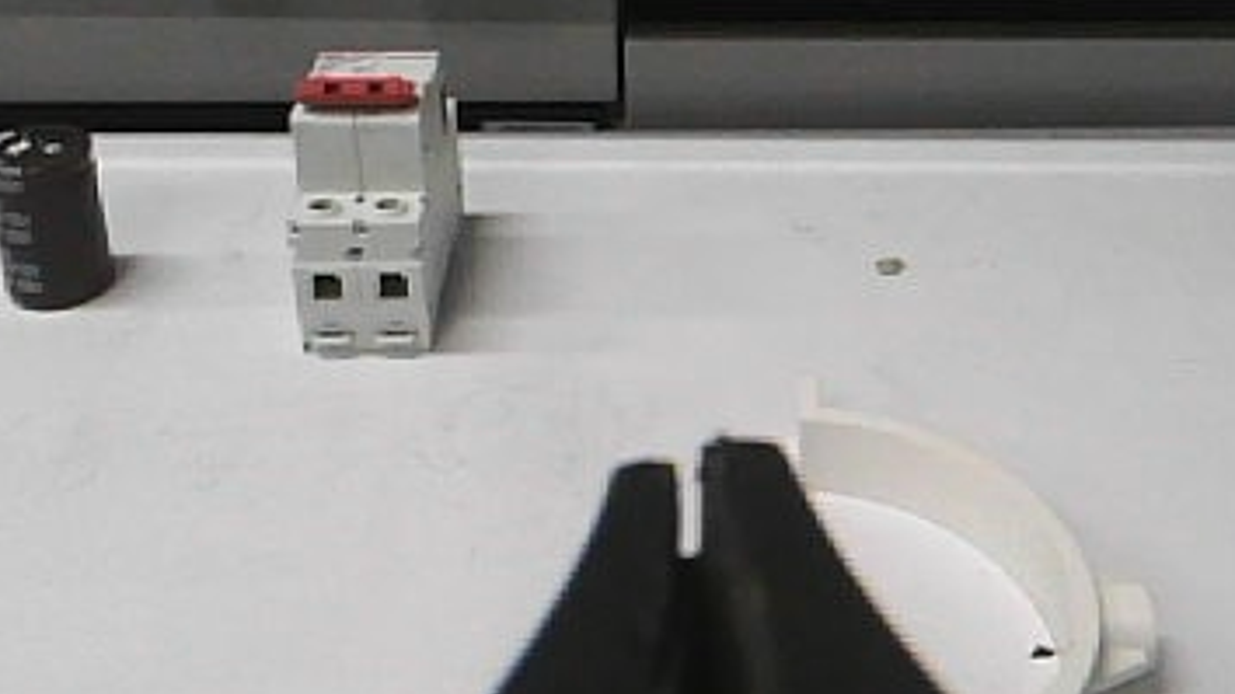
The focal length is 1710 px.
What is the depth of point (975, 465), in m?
0.40
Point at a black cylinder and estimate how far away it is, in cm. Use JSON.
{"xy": [40, 172], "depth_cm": 47.6}
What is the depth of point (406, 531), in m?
0.40
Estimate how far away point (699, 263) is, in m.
0.52
